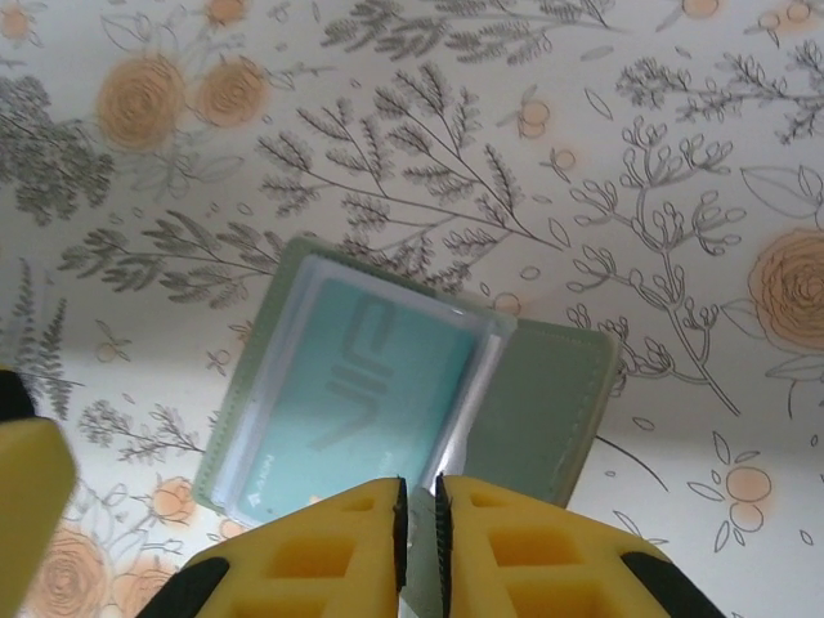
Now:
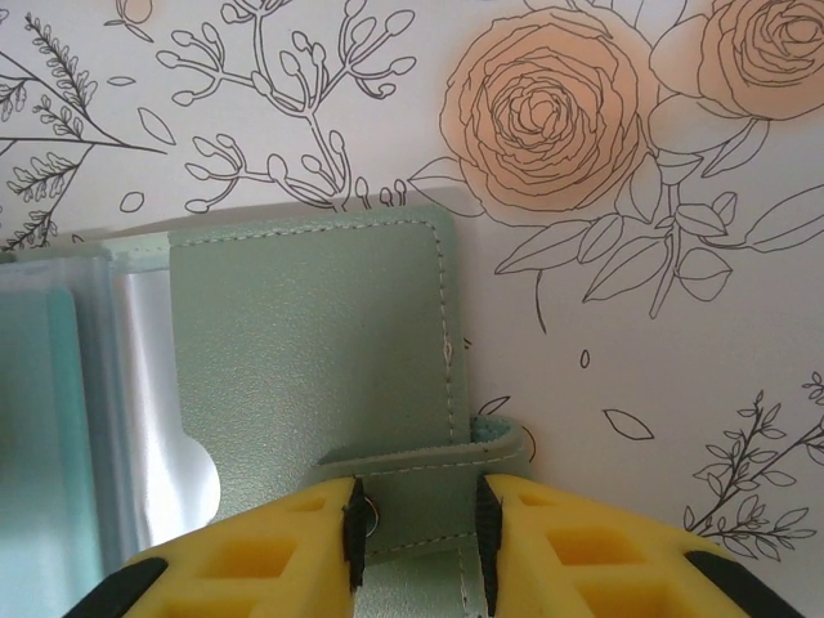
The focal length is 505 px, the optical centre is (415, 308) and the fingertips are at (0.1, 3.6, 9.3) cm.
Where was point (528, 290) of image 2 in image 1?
[785, 389]
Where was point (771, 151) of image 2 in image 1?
out of view
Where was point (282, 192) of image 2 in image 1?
[636, 293]
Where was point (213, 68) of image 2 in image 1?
[606, 209]
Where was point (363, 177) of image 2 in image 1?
[692, 297]
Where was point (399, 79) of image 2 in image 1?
[728, 247]
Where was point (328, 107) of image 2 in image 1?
[678, 251]
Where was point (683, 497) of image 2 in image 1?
out of view
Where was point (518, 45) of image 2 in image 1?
[807, 247]
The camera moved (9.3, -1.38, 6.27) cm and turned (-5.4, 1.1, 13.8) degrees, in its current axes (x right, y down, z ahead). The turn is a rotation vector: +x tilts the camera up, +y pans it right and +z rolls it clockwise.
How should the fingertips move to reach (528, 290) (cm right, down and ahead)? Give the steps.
Match in image 1: (785, 389)
Lens distortion: small
Without the rotation = (785, 389) rotated by (5.4, -1.1, -13.8) degrees = (772, 253)
Shift in x = 772 - 528 = 244 px
Pixels from centre = 772 - 415 = 357 px
Depth = (focal length * move right - pixels from centre * move ahead) / shift = (505 * 9.3 - 357 * 6.27) / 244 = (4696.5 - 2238.39) / 244 = 2458.11 / 244 = 10.1 cm
Right of the camera = (x - centre x) * depth / focal length = (528 - 415) * 10.1 / 505 = 2.3 cm
Down from the camera = (y - centre y) * depth / focal length = (290 - 308) * 10.1 / 505 = -0.4 cm
Offset = (right, down, depth) - fingertips = (2.3, -0.4, 10.1) - (0.1, 3.6, 9.3) = (2.2, -4.0, 0.8) cm
Would the fingertips close on that exact spot? no
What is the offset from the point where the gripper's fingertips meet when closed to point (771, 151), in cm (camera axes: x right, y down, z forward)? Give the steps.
Match in image 1: out of view, so can't triangulate
Estimated depth: about 8.8 cm
Right of the camera = (x - centre x) * depth / focal length = (771 - 415) * 8.8 / 505 = 6.2 cm
Down from the camera = (y - centre y) * depth / focal length = (151 - 308) * 8.8 / 505 = -2.7 cm
Offset = (right, down, depth) - fingertips = (6.2, -2.7, 8.8) - (0.1, 3.6, 9.3) = (6.1, -6.3, -0.5) cm
Would the fingertips close on that exact spot? no
